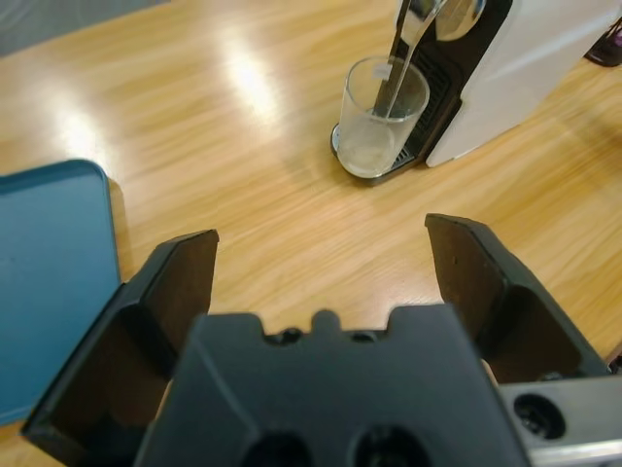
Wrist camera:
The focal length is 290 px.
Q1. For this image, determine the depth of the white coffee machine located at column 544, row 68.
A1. 269 mm

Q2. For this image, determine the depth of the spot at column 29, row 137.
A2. 319 mm

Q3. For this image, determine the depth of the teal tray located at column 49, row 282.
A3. 264 mm

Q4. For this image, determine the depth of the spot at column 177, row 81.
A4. 366 mm

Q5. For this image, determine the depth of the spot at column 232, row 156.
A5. 333 mm

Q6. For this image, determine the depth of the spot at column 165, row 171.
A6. 319 mm

